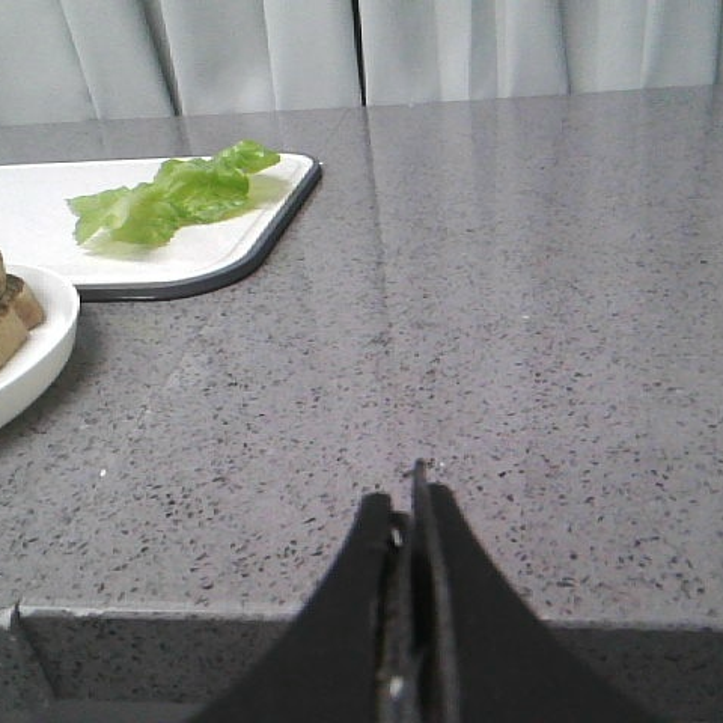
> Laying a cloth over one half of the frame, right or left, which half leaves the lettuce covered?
Left.
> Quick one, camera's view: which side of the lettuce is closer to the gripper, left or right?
Right.
